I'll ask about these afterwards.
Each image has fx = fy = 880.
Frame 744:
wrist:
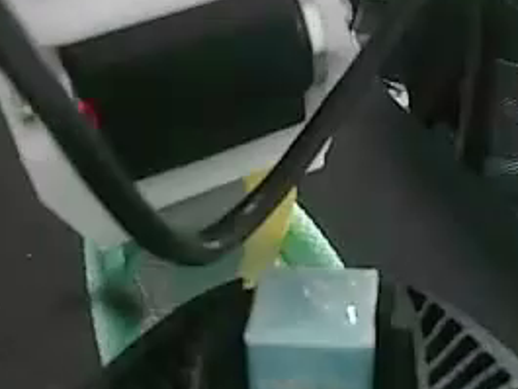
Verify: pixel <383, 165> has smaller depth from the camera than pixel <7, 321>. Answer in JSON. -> {"estimate": false}
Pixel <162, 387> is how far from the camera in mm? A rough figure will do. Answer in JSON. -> {"estimate_mm": 106}
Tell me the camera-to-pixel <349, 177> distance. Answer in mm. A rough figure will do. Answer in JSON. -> {"estimate_mm": 551}
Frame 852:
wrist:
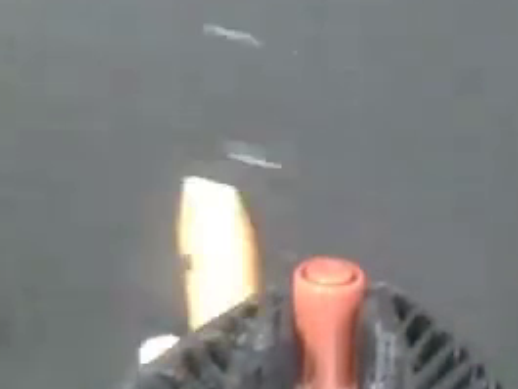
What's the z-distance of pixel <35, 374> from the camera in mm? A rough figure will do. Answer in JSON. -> {"estimate_mm": 234}
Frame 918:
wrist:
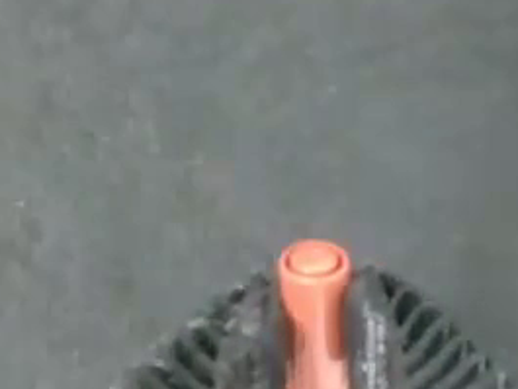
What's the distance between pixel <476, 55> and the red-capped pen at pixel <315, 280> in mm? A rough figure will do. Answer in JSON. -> {"estimate_mm": 95}
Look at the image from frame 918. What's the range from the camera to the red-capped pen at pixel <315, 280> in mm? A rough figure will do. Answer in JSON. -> {"estimate_mm": 123}
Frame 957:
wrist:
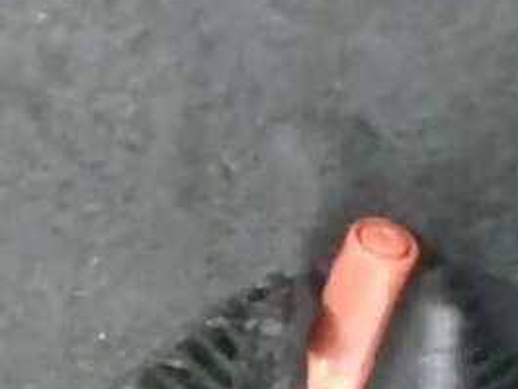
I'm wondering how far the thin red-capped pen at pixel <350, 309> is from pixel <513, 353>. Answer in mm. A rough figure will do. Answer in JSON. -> {"estimate_mm": 22}
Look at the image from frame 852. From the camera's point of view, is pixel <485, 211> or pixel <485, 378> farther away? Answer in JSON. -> {"estimate": "pixel <485, 211>"}
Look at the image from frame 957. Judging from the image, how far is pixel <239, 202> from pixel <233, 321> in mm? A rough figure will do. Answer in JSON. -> {"estimate_mm": 15}
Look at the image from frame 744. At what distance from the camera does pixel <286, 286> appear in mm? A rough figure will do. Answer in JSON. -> {"estimate_mm": 128}
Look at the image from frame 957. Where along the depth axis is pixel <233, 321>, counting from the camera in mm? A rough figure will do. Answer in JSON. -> {"estimate_mm": 115}
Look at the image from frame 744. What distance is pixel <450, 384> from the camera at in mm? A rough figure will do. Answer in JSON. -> {"estimate_mm": 103}
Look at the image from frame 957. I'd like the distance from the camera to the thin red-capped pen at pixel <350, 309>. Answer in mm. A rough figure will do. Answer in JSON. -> {"estimate_mm": 114}
